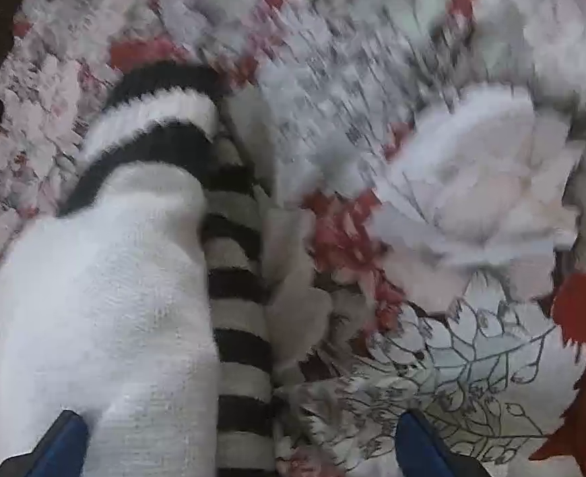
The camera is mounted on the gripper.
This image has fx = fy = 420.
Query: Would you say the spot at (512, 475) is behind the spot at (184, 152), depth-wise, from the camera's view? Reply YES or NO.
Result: NO
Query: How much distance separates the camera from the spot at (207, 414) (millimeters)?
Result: About 113 mm from the camera.
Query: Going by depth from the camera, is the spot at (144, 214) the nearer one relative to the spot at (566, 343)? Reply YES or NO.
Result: NO
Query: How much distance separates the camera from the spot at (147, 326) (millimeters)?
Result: It's about 113 mm away.
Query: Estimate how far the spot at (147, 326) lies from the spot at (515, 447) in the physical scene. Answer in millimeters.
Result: Roughly 122 mm in a straight line.
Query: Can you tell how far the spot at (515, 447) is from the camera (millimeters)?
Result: Somewhere near 105 mm.
